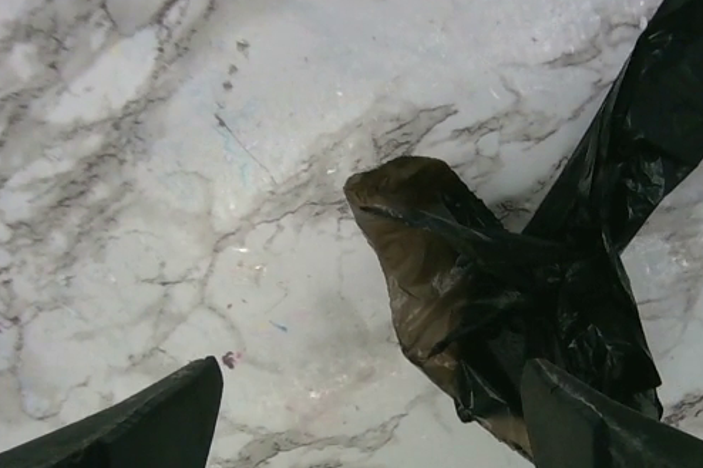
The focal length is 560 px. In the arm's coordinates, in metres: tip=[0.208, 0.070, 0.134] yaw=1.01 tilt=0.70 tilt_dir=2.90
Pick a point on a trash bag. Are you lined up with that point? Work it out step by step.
Trash bag: pixel (488, 298)
Going straight down, the gripper lands at: (428, 307)
Gap right in the picture ≈ 0.024 m
Gap up in the picture ≈ 0.005 m
Picture right, in the arm's axes = (cos(yaw), sin(yaw)) = (cos(1.01), sin(1.01)) = (0.532, 0.847)
Picture up, in the arm's axes = (-sin(yaw), cos(yaw)) = (-0.847, 0.532)
Move = gap right × picture right + gap up × picture up = 0.024 × (0.532, 0.847) + 0.005 × (-0.847, 0.532) = (0.009, 0.023) m
Target = tip + move = (0.208, 0.070) + (0.009, 0.023) = (0.217, 0.093) m
Length of the move = √(0.009² + 0.023²) = 0.025 m
Lined up (within 0.02 m)? 0.025 ≥ 0.02, so no
